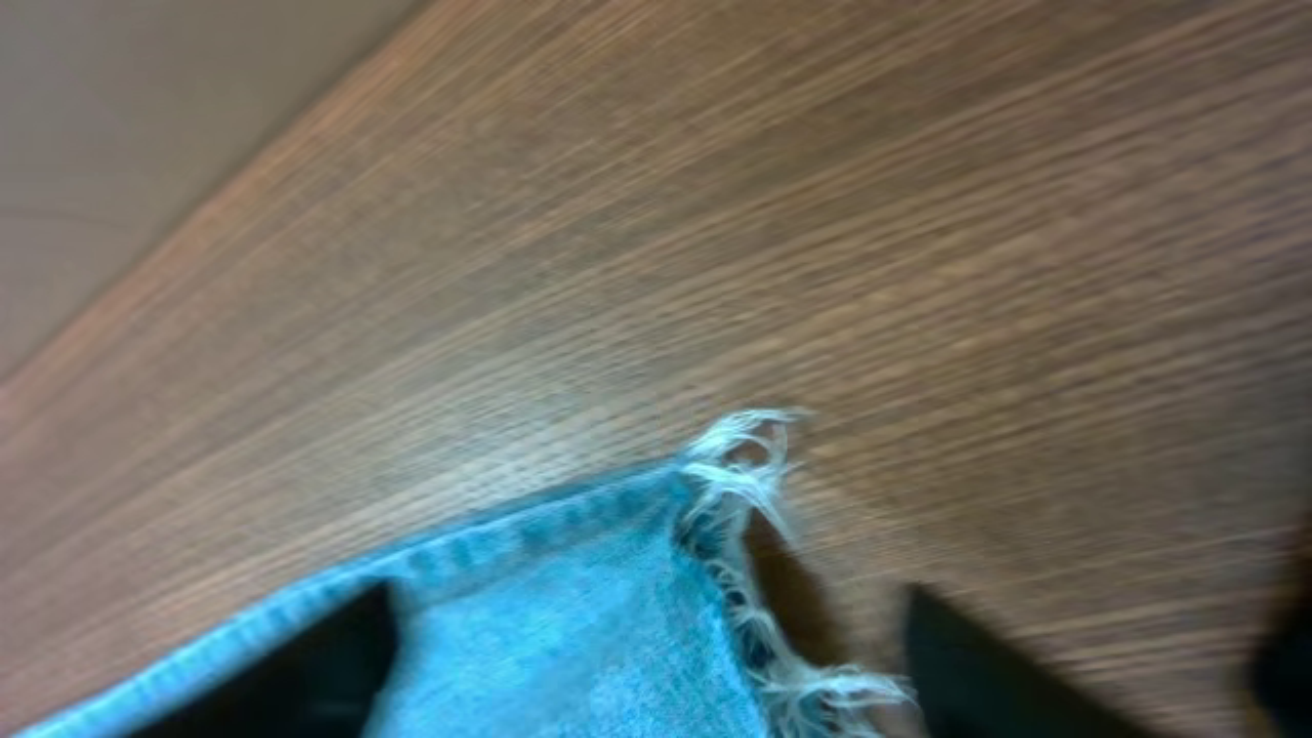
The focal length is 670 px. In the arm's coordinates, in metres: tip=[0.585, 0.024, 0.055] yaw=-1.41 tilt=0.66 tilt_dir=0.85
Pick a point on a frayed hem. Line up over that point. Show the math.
Frayed hem: at (816, 698)
Spot straight below the gripper: (772, 536)
Offset right in the image ≈ 0.011 m
Offset up in the image ≈ -0.035 m
Image right, in the arm's axes = (cos(yaw), sin(yaw)) = (cos(-1.41), sin(-1.41)) = (0.160, -0.987)
Image up, in the arm's axes = (-sin(yaw), cos(yaw)) = (0.987, 0.160)
Move = offset right · image right + offset up · image up = 0.011 · (0.160, -0.987) + (-0.035) · (0.987, 0.160) = (-0.033, -0.016) m
New position = tip + move = (0.585, 0.024) + (-0.033, -0.016) = (0.552, 0.008) m
Distance to move = √((-0.033)² + (-0.016)²) = 0.037 m
Lined up to begin with (within 0.02 m)? 0.037 ≥ 0.02, so no
